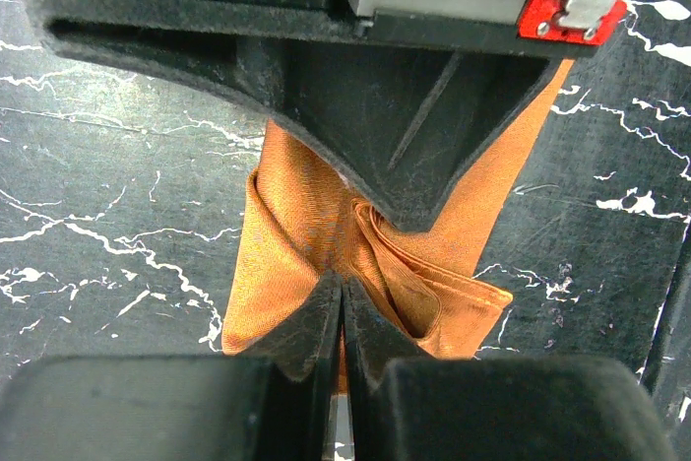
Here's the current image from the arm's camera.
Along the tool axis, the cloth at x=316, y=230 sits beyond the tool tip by 2.3cm.
